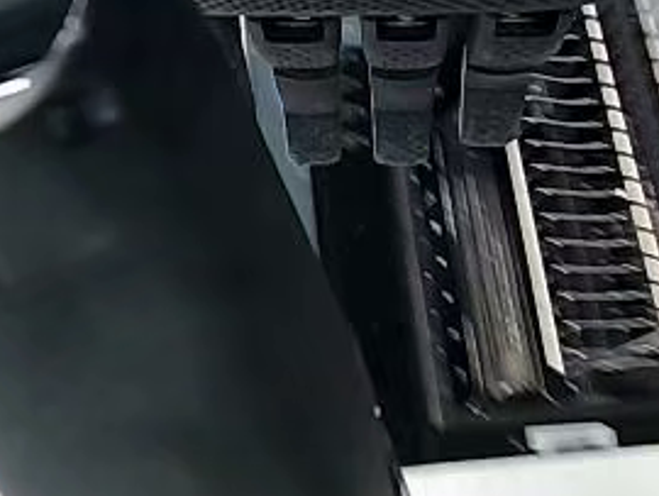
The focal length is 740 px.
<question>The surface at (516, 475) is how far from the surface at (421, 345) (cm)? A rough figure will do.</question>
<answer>About 10 cm</answer>
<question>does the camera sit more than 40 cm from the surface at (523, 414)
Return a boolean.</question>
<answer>True</answer>
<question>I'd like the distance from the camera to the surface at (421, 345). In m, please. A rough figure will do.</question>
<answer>About 0.51 m</answer>
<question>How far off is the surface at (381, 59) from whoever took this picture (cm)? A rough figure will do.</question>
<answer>About 14 cm</answer>
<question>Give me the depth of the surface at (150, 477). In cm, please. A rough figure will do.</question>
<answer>About 6 cm</answer>
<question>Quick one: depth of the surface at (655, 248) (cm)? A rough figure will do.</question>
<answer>About 55 cm</answer>
